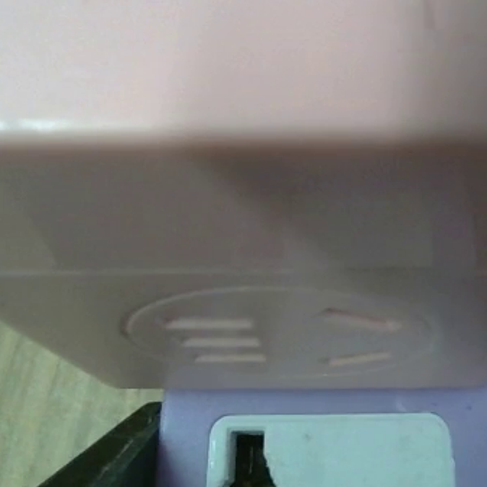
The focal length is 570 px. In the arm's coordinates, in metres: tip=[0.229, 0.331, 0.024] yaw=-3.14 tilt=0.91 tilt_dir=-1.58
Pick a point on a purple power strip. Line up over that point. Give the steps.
Purple power strip: pixel (467, 411)
Spot straight below the gripper: (333, 433)
Offset right in the picture ≈ 0.019 m
Offset up in the picture ≈ 0.000 m
Picture right, in the arm's axes = (cos(yaw), sin(yaw)) = (cos(-3.14), sin(-3.14)) = (-1.000, -0.002)
Picture up, in the arm's axes = (-sin(yaw), cos(yaw)) = (0.002, -1.000)
Move = offset right × picture right + offset up × picture up = 0.019 × (-1.000, -0.002) + 0.000 × (0.002, -1.000) = (-0.019, 0.000) m
New position = tip + move = (0.229, 0.331) + (-0.019, 0.000) = (0.210, 0.331) m
Distance to move = √((-0.019)² + 0.000²) = 0.019 m
Lined up before moving (within 0.02 m)? 0.019 < 0.02, so yes
